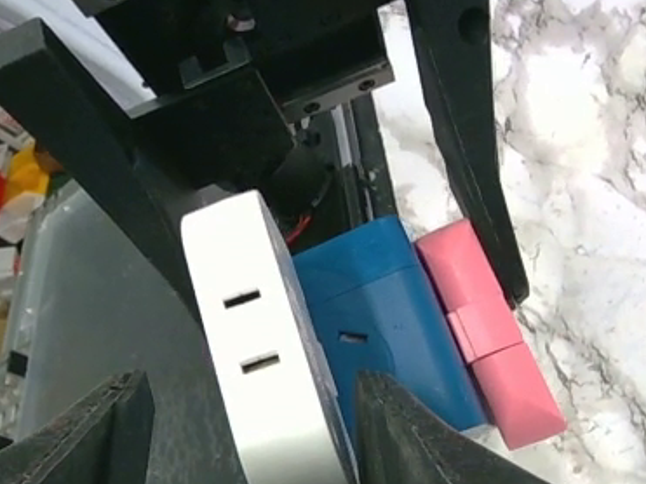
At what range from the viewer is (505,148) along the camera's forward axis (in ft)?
1.683

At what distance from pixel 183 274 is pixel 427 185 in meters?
0.373

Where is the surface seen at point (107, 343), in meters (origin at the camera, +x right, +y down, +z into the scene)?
(-0.240, 0.113, 0.738)

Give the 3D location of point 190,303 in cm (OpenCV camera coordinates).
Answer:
(-3.9, 1.8, 20.0)

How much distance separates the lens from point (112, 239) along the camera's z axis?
0.845 meters

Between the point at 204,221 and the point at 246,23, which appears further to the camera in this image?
the point at 246,23

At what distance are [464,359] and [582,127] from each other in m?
0.348

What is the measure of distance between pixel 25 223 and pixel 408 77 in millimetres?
2063

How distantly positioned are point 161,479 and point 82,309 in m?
0.310

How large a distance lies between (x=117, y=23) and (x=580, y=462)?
0.321 meters

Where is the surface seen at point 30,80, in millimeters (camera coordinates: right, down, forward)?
(-70, -39, 162)

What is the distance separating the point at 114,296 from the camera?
778mm

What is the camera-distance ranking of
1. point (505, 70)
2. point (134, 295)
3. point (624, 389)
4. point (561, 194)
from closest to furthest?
1. point (624, 389)
2. point (561, 194)
3. point (505, 70)
4. point (134, 295)

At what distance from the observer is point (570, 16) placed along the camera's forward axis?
0.536 metres

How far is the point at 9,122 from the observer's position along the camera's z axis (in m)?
2.546

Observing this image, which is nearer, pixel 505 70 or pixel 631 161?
pixel 631 161

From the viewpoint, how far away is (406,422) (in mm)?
104

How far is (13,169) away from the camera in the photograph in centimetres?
242.6

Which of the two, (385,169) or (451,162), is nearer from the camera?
(451,162)

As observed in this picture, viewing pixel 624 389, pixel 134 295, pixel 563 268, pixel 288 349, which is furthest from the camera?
pixel 134 295

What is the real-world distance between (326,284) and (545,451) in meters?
0.262

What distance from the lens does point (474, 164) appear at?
189 mm

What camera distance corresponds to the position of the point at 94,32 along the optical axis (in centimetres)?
47.4
